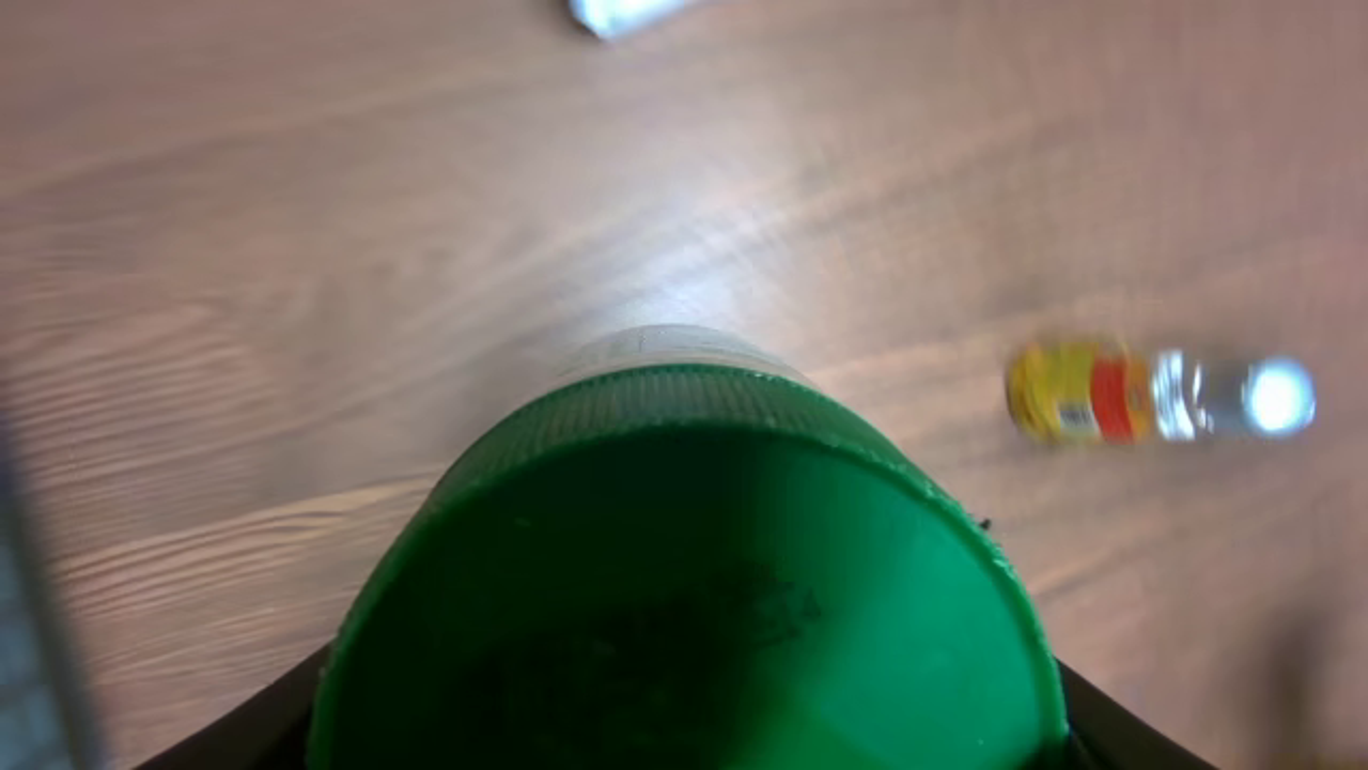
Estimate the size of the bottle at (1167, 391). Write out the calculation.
Real span ≈ 15.8 cm
Opposite edges: (1007, 391), (1313, 391)
Apparent span = 1313 − 1007 = 306 px
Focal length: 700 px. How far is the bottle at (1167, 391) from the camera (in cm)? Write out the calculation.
Depth = focal length × real span ÷ apparent span = 700 × 15.8 ÷ 306 = 36.1 cm
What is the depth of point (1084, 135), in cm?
45.6
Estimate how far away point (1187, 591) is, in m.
0.46
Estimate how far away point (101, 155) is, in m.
0.39
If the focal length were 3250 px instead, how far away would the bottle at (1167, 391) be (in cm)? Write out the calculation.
Depth = focal length × real span ÷ apparent span = 3250 × 15.8 ÷ 306 = 167.8 cm
